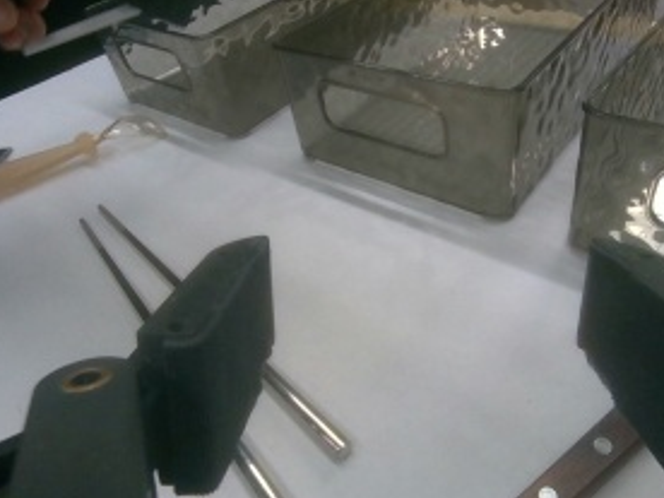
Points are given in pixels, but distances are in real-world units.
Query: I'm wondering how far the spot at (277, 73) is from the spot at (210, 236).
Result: 0.149 meters
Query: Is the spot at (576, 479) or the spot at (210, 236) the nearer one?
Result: The spot at (576, 479)
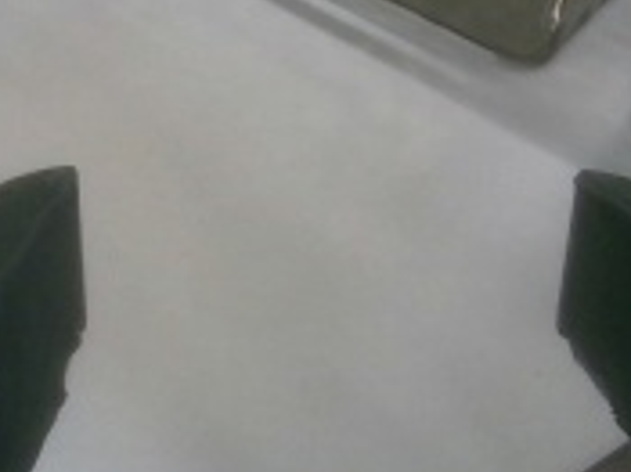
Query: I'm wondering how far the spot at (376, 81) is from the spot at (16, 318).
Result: 0.194 meters
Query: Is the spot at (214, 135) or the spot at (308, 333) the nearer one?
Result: The spot at (308, 333)
